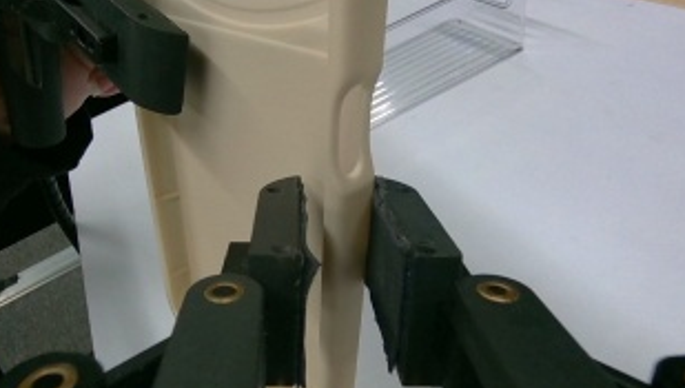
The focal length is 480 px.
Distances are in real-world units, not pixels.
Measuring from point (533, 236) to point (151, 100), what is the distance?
0.724 ft

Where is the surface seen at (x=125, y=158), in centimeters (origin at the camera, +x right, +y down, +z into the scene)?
(-20.0, -3.3, 42.4)

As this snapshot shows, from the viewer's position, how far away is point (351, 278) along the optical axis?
0.097m

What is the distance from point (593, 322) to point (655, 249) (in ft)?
0.177

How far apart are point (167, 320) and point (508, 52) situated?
33.3 centimetres

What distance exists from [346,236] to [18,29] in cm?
16.2

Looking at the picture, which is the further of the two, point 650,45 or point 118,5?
point 650,45

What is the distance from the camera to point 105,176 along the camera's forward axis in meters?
0.410

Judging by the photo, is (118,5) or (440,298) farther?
(118,5)

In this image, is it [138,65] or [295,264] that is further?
[138,65]

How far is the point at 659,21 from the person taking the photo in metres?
0.394

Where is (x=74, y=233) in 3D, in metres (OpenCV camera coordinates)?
(-0.222, 0.033, 0.378)

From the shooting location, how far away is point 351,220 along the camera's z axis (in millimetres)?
93

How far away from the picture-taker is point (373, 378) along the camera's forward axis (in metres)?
0.230

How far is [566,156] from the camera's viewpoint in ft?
1.013

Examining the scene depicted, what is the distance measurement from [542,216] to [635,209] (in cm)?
4.5

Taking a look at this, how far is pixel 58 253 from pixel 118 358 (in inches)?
53.26

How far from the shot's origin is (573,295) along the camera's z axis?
0.241 m

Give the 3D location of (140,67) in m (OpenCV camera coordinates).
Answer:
(-0.048, -0.030, 0.109)

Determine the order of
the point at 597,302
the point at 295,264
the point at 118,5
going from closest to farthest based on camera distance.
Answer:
the point at 295,264 < the point at 118,5 < the point at 597,302

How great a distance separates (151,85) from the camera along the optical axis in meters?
0.112

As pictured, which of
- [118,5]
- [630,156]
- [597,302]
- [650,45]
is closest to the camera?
[118,5]

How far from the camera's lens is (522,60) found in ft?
1.298
